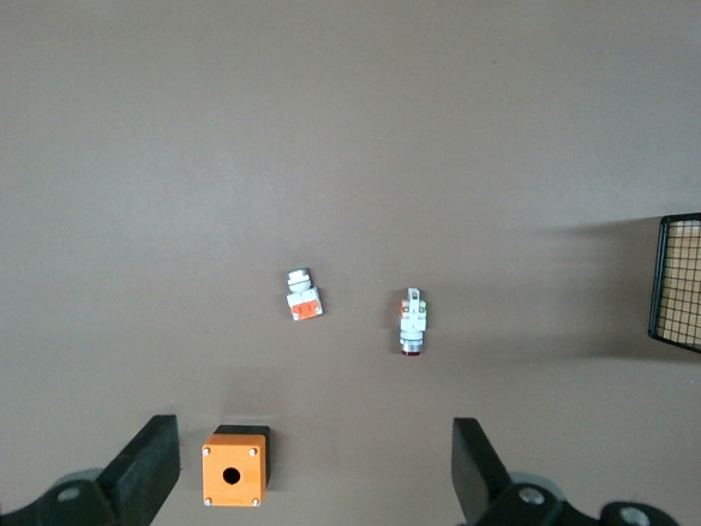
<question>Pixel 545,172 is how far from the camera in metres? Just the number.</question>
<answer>0.596</answer>
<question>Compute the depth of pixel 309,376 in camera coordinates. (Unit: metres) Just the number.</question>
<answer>0.615</answer>
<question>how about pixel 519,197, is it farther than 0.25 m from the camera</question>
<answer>yes</answer>
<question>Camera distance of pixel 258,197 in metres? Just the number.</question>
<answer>0.603</answer>
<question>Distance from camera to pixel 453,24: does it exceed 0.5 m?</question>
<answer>yes</answer>
